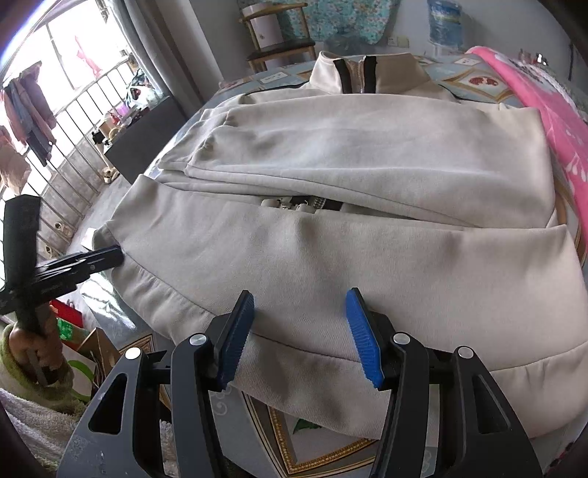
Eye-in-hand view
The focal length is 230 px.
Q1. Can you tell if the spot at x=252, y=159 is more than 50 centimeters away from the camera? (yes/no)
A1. no

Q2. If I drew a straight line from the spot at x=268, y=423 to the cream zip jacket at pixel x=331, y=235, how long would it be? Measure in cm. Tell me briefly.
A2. ~12.3 centimeters

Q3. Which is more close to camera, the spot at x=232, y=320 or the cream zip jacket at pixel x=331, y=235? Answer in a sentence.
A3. I'd say the spot at x=232, y=320.

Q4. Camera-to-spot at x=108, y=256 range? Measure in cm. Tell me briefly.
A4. Maybe 17.3 centimeters.

